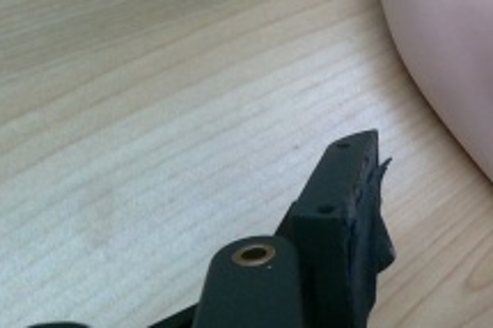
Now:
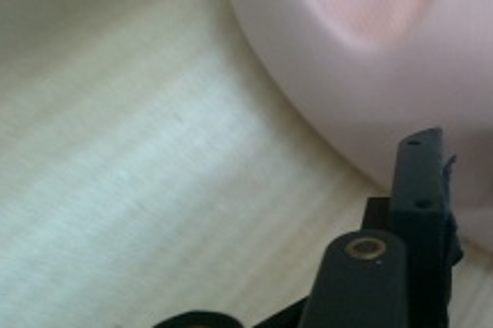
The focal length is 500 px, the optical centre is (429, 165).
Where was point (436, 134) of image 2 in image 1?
moved
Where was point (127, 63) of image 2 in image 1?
[326, 2]
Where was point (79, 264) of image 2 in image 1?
[280, 105]
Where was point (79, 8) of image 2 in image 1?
out of view
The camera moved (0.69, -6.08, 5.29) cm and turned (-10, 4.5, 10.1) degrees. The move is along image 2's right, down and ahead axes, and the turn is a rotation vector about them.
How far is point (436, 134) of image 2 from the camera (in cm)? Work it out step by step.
Match in image 1: it moved, so can't triangulate
Depth ≈ 9.6 cm
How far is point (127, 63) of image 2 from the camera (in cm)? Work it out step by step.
Match in image 1: (326, 2)
Lens distortion: small
Without the rotation = (326, 2) rotated by (10, -4.5, -10.1) degrees = (237, -79)
Parallax in y = -79 − 63 = -142 px
Pixels from centre = -79 − 165 = -244 px
Depth = (focal length × move down − pixels from centre × move ahead) ÷ parallax = (500 × (-6.08) − (-244) × 5.29) ÷ (-142) = (-3040 − (-1290.76)) ÷ (-142) = -1749.24 ÷ (-142) = 12.3 cm
